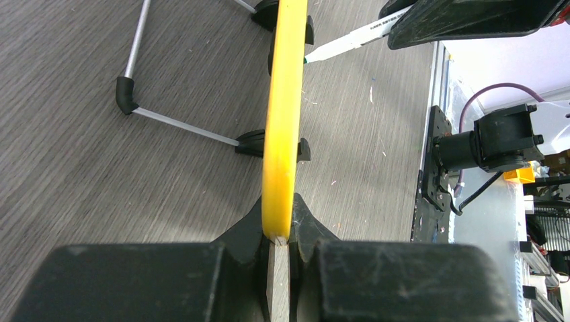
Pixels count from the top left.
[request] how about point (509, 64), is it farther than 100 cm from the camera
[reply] Nope.
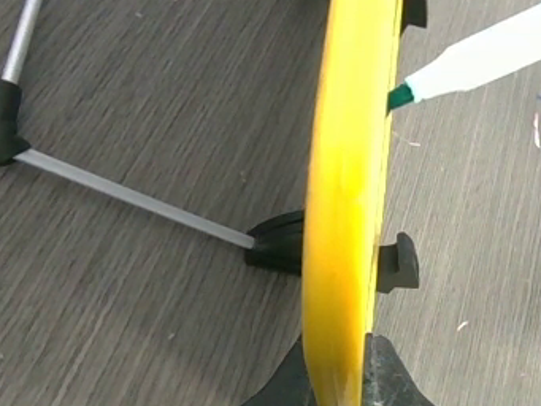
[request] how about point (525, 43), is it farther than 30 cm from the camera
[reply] Nope.
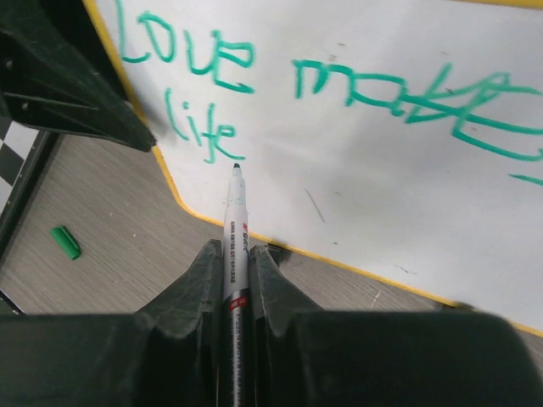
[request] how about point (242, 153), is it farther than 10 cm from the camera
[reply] Yep.
